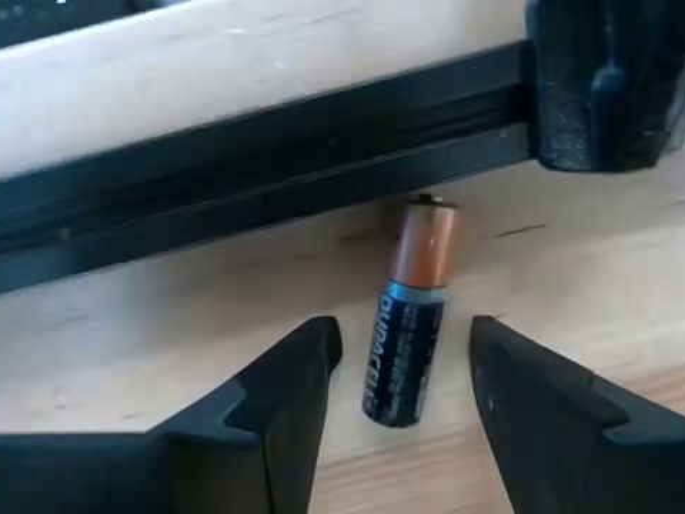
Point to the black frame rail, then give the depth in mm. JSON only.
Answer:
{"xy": [210, 157], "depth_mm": 84}

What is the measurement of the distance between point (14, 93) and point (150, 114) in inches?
1.03

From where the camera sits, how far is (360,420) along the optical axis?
0.111 metres

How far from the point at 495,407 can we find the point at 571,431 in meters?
0.025

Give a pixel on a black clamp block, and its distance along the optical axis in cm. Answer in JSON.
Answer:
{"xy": [615, 79], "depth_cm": 6.6}

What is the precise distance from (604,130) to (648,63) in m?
0.010

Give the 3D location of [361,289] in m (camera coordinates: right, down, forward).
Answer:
(0.004, 0.007, 0.103)

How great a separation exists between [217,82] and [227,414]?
63 millimetres

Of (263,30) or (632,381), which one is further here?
(632,381)

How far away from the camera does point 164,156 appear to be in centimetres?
8.4

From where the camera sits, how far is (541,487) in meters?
0.072

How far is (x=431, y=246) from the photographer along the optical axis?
0.308 feet

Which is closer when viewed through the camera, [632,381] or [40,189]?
[40,189]

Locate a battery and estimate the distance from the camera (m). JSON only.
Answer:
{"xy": [404, 331], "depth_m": 0.097}

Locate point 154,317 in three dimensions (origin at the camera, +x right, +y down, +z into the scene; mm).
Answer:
(-42, 14, 104)

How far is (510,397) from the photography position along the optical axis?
0.082 meters

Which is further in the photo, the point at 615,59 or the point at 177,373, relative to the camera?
the point at 177,373

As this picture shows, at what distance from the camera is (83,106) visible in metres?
0.092

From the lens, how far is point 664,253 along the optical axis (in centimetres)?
10.2

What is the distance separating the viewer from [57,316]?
0.341 ft
